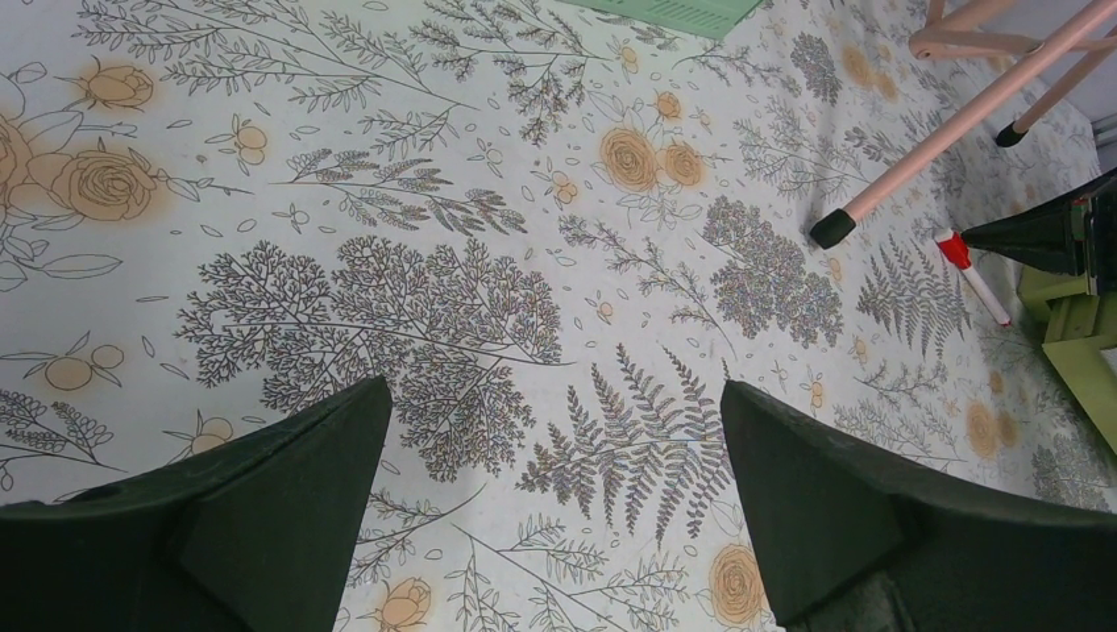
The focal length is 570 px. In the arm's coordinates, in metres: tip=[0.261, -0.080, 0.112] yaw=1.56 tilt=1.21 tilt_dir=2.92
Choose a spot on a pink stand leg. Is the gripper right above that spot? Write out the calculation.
Pink stand leg: pixel (835, 224)
Where the gripper would land: (434, 427)
Gap right in the picture: about 0.255 m
Gap up in the picture: about 0.146 m
Picture right, in the arm's axes = (cos(yaw), sin(yaw)) = (cos(1.56), sin(1.56)) = (0.011, 1.000)
Picture up, in the arm's axes = (-sin(yaw), cos(yaw)) = (-1.000, 0.011)
Move = gap right * picture right + gap up * picture up = 0.255 * (0.011, 1.000) + 0.146 * (-1.000, 0.011) = (-0.143, 0.257) m
Target = tip + move = (0.261, -0.080) + (-0.143, 0.257) = (0.118, 0.177) m
Distance to move = sqrt((-0.143)^2 + 0.257^2) = 0.294 m
Lined up (within 0.02 m)? 0.294 >= 0.02, so no
